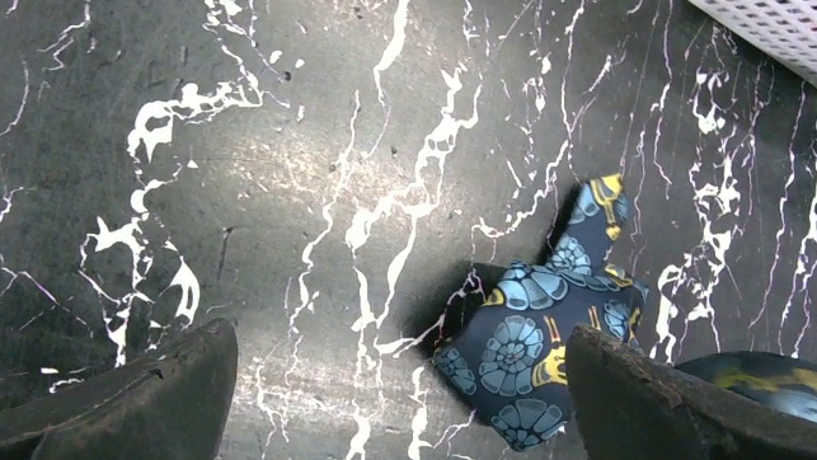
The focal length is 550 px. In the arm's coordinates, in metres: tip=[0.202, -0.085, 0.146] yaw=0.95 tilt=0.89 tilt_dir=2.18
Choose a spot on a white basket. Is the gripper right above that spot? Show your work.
White basket: pixel (793, 4)
Going straight down, the gripper lands at: (299, 292)
Error right in the image ≈ 0.248 m
Error up in the image ≈ 0.152 m
Image right, in the arm's axes = (cos(yaw), sin(yaw)) = (cos(0.95), sin(0.95)) = (0.582, 0.813)
Image up, in the arm's axes = (-sin(yaw), cos(yaw)) = (-0.813, 0.582)
Move = error right × image right + error up × image up = 0.248 × (0.582, 0.813) + 0.152 × (-0.813, 0.582) = (0.021, 0.290) m
New position = tip + move = (0.202, -0.085) + (0.021, 0.290) = (0.223, 0.205) m
Distance to move = √(0.021² + 0.290²) = 0.291 m
Lined up (within 0.02 m)? 0.291 ≥ 0.02, so no
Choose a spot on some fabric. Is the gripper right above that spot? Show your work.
Fabric: pixel (502, 358)
Going straight down, the gripper lands at: (299, 292)
Error right in the image ≈ 0.092 m
Error up in the image ≈ -0.032 m
Image right, in the arm's axes = (cos(yaw), sin(yaw)) = (cos(0.95), sin(0.95)) = (0.582, 0.813)
Image up, in the arm's axes = (-sin(yaw), cos(yaw)) = (-0.813, 0.582)
Move = error right × image right + error up × image up = 0.092 × (0.582, 0.813) + (-0.032) × (-0.813, 0.582) = (0.080, 0.056) m
New position = tip + move = (0.202, -0.085) + (0.080, 0.056) = (0.282, -0.029) m
Distance to move = √(0.080² + 0.056²) = 0.098 m
Lined up (within 0.02 m)? 0.098 ≥ 0.02, so no
